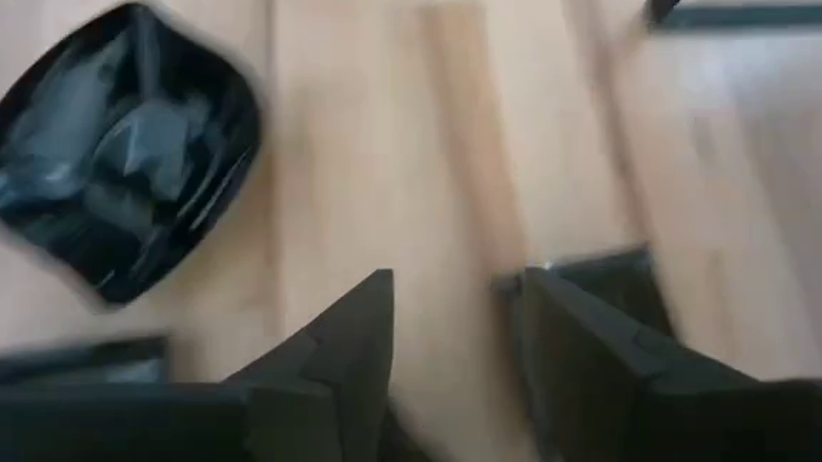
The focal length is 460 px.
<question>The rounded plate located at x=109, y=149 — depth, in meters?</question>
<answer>0.147 meters.</answer>
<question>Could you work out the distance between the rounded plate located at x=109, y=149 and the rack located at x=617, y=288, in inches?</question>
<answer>7.0 inches.</answer>
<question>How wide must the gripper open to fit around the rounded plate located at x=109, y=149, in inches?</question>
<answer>3.2 inches.</answer>
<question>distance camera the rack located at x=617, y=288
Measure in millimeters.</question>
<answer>165 millimeters.</answer>
